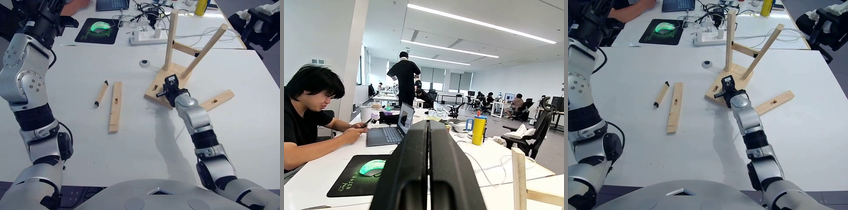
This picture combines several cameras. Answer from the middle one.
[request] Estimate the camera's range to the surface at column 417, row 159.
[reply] Somewhere near 6.0 cm.
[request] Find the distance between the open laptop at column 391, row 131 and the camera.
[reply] Around 104.0 cm.
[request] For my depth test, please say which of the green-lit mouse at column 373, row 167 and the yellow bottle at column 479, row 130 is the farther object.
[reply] Farther: the yellow bottle
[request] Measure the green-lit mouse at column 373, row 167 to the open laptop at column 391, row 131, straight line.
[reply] Looks like 49.3 cm.
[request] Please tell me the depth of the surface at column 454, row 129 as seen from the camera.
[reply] Somewhere near 124.5 cm.
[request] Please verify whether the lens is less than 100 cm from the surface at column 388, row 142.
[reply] yes
